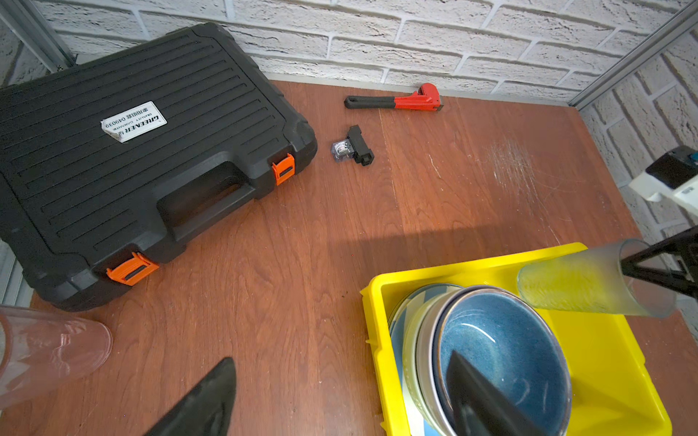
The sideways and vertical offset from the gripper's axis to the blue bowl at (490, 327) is 0.18 m right and 0.15 m down.
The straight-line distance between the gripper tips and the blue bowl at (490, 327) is 0.28 m.
